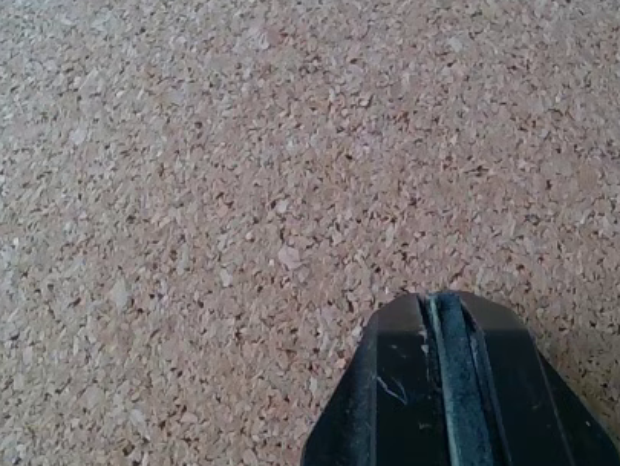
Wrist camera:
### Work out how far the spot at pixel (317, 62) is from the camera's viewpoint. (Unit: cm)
13.3 centimetres

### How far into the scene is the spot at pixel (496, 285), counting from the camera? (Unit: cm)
10.6 centimetres

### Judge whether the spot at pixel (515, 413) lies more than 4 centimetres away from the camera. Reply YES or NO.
YES

